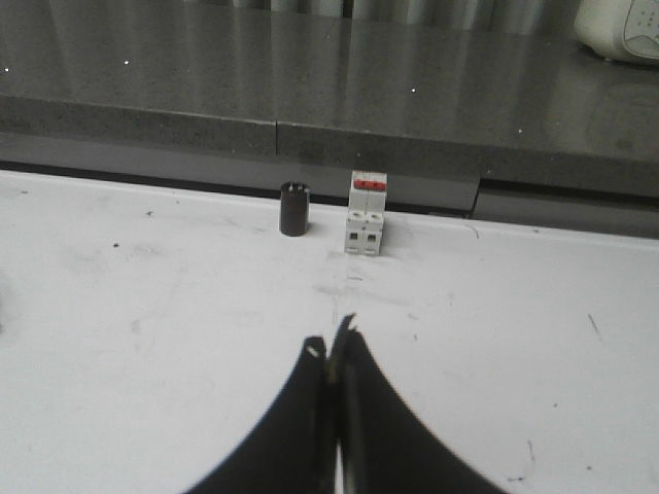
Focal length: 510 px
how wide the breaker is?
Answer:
1.4 inches
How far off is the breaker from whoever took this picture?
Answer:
19.4 inches
